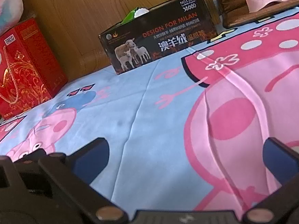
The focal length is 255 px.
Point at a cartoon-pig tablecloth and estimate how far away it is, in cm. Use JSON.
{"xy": [157, 92], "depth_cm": 31.1}
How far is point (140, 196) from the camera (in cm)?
16.8
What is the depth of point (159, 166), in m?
0.190
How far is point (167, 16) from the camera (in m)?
0.416
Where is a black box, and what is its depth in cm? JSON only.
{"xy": [157, 39], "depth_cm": 43.4}
